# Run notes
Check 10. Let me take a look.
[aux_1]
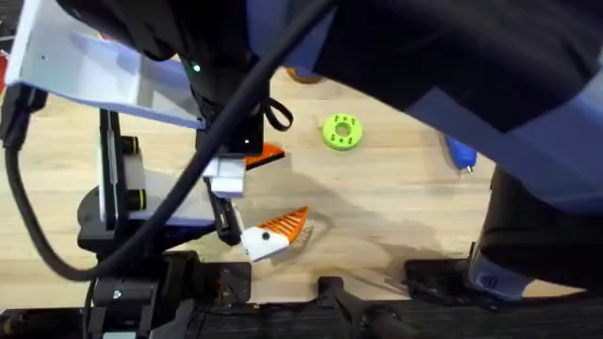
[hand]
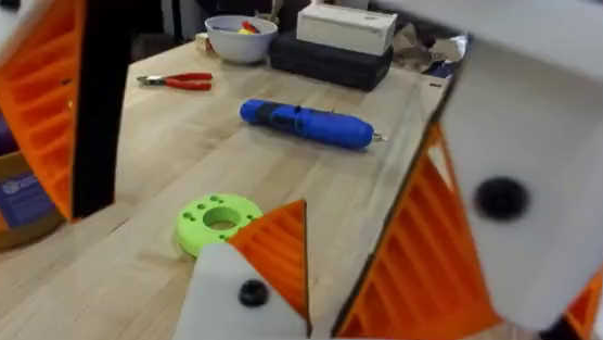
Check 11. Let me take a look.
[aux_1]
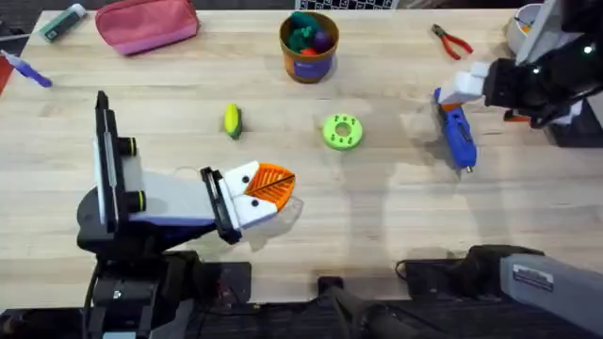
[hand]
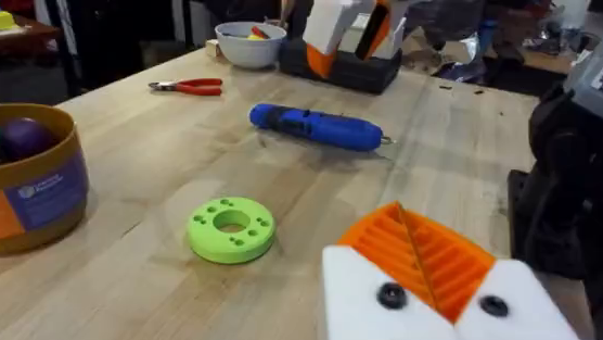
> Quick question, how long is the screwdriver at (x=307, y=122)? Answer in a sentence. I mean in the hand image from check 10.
The longest measurement of the screwdriver at (x=307, y=122) is around 0.207 m.
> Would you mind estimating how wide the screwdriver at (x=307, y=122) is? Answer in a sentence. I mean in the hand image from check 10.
The real-world width of the screwdriver at (x=307, y=122) is close to 0.044 m.
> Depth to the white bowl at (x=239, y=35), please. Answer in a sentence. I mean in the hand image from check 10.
Relative to the camera, the white bowl at (x=239, y=35) sits at a depth of 0.786 m.
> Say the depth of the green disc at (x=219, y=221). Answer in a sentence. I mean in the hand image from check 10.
The camera sees the green disc at (x=219, y=221) at a depth of 0.424 m.
